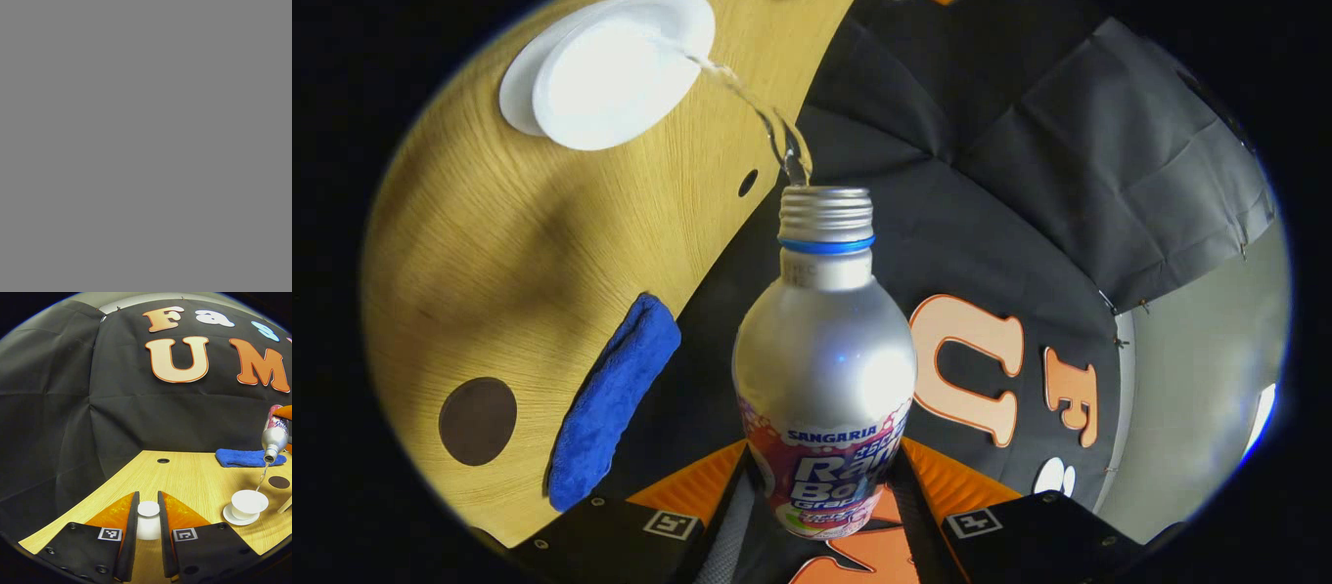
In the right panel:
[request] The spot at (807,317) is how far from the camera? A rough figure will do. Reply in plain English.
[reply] 3 inches or so.
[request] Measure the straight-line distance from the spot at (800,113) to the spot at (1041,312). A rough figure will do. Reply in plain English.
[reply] About 33 inches.
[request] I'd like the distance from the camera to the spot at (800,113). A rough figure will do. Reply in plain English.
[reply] That's 30 inches.
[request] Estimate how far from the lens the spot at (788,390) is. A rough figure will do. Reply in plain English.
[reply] The camera is 3 inches from the spot at (788,390).
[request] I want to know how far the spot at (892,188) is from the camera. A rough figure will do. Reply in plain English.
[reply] The spot at (892,188) sits about 28 inches away.
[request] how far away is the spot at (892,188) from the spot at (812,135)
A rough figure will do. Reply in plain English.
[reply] It's about 10 inches.
